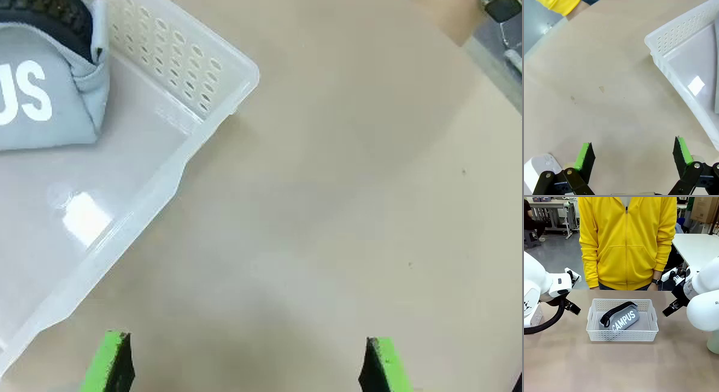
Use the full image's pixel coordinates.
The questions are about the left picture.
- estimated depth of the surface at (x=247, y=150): 0.27m
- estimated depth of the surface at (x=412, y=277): 0.28m
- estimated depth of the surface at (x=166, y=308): 0.24m
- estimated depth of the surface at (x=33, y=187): 0.24m
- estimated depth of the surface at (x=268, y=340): 0.25m
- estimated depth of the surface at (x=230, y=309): 0.25m
